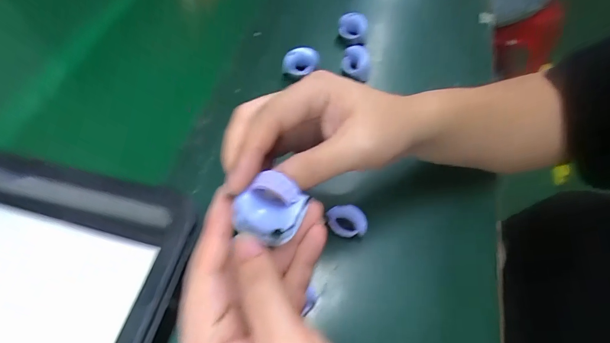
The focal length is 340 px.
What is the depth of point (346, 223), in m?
0.31
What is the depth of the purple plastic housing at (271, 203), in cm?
20.1
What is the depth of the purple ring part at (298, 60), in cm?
40.4
